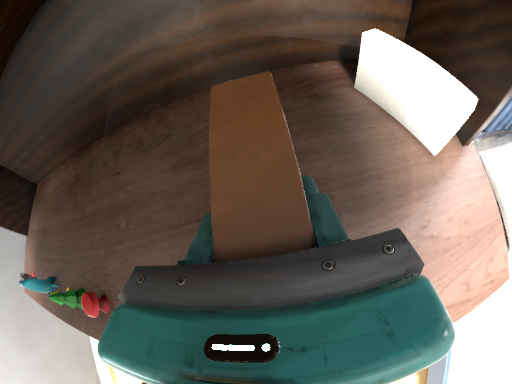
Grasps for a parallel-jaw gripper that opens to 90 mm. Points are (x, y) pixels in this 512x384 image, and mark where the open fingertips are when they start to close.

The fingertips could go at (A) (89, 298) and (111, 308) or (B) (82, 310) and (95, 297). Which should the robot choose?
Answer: A

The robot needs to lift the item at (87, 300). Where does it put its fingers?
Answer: [[91, 281], [110, 327]]

